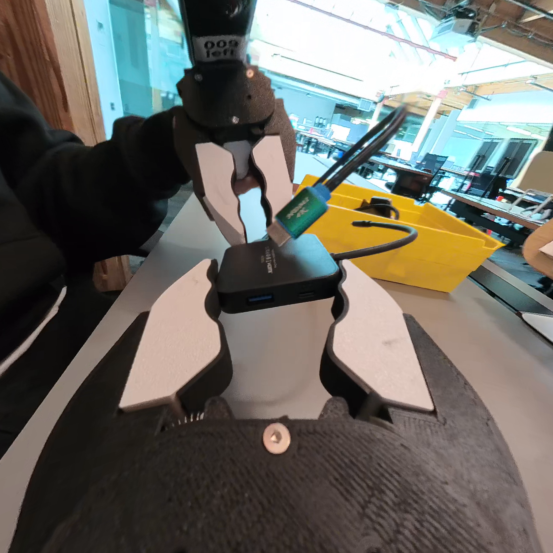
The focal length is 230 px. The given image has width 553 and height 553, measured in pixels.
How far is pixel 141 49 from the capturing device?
4.028m

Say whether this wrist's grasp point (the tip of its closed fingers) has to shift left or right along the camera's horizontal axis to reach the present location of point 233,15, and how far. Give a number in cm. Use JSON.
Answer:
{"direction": "left", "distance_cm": 2.5}

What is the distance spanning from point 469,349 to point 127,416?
36.2 centimetres

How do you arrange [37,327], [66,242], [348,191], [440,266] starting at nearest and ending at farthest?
1. [37,327]
2. [66,242]
3. [440,266]
4. [348,191]

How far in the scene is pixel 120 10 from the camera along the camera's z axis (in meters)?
3.708

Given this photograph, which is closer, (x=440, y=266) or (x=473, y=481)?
(x=473, y=481)

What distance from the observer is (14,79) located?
1.703ft

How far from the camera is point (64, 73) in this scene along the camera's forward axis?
21.21 inches

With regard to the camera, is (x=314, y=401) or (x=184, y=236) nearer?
(x=314, y=401)

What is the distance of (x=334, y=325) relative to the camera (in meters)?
0.085

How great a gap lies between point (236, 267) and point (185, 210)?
1.263 feet

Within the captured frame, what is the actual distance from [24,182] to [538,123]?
7787 millimetres

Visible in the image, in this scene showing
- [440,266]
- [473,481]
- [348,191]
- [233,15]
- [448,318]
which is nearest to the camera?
[473,481]

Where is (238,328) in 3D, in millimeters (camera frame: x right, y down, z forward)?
(-38, 52, 234)

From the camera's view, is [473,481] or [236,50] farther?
[236,50]

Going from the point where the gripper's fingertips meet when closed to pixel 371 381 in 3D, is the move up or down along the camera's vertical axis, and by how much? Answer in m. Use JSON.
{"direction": "down", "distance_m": 0.037}

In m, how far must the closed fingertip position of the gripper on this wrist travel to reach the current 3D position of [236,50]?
0.161

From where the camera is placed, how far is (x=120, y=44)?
3.905 m

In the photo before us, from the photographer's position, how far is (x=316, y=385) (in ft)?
0.657

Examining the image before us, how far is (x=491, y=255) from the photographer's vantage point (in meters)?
3.124

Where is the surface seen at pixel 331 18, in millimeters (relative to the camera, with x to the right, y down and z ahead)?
(1056, -5000, 4488)

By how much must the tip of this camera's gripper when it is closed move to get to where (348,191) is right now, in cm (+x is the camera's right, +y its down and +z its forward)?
(15.5, -17.4, 35.1)

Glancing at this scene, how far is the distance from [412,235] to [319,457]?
13.1 centimetres

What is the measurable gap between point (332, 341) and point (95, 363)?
18.9 cm

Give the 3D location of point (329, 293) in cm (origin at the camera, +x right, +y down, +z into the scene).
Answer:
(2.5, 0.8, 11.1)

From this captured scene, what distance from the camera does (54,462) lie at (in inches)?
1.94

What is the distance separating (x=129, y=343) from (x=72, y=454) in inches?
1.20
